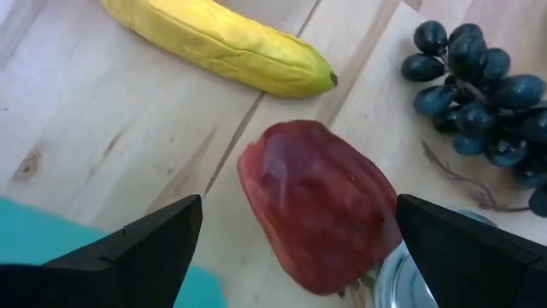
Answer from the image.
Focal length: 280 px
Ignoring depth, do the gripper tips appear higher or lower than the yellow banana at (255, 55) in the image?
lower
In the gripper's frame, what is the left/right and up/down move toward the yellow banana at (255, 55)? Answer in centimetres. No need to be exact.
2 to the left, 6 up
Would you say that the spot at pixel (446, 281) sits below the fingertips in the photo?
yes
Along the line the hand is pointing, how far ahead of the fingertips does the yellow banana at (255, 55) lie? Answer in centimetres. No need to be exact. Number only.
4
